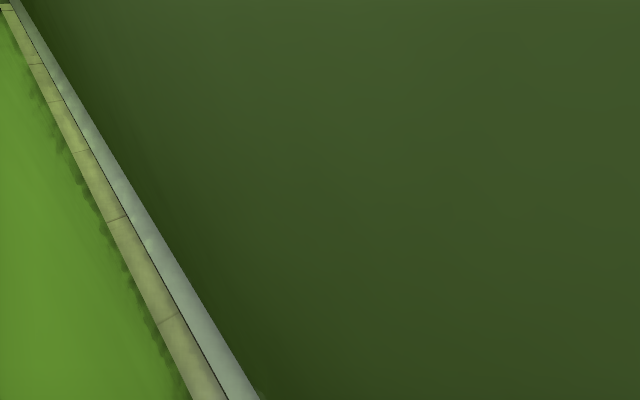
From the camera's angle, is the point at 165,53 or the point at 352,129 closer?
the point at 352,129

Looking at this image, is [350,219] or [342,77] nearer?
[342,77]

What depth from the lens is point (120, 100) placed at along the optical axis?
2.063 ft

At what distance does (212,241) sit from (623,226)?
481 millimetres

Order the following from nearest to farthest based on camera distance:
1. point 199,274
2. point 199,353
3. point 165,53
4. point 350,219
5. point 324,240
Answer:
1. point 350,219
2. point 324,240
3. point 165,53
4. point 199,274
5. point 199,353

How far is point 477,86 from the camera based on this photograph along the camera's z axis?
0.100m

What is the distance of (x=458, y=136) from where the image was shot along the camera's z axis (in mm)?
111

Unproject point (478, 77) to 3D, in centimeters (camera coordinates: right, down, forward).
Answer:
(5.1, -4.0, 9.8)

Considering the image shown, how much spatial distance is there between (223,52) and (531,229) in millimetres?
217

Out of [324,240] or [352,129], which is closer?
[352,129]

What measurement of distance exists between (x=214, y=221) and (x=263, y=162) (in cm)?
22.3

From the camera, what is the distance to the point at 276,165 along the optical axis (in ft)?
0.740

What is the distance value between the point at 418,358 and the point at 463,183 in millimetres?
122

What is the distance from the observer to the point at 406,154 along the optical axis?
132 mm

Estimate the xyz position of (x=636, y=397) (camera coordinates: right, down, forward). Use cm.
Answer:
(10.4, 6.5, 10.0)

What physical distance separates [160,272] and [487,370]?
1024mm

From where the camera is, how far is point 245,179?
0.282 metres

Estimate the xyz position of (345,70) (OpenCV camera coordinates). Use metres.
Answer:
(0.012, -0.059, 0.140)

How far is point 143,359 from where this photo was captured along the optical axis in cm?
23.4

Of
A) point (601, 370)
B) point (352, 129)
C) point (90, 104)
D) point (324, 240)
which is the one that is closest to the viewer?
point (601, 370)

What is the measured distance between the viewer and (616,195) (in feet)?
0.274

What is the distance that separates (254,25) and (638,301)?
20.7 cm

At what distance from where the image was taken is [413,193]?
0.451 feet
